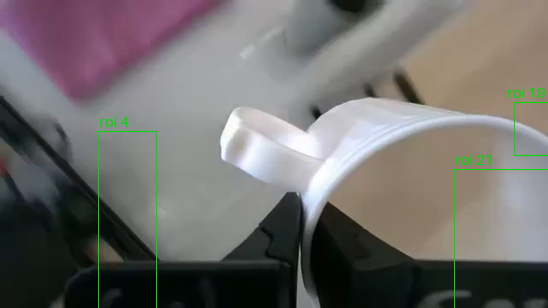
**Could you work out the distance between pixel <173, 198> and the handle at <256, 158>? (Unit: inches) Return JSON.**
{"value_in": 10.9}

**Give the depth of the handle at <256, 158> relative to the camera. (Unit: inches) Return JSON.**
{"value_in": 4.1}

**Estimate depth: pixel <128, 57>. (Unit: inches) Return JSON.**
{"value_in": 12.4}

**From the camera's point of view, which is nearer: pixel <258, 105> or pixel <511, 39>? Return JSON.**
{"value": "pixel <511, 39>"}

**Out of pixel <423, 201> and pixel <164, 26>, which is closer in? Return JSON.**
{"value": "pixel <423, 201>"}

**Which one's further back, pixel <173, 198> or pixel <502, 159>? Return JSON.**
{"value": "pixel <173, 198>"}

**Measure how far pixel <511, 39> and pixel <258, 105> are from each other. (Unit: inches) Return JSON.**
{"value_in": 10.8}

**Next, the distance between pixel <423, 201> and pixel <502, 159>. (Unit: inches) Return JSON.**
{"value_in": 1.4}

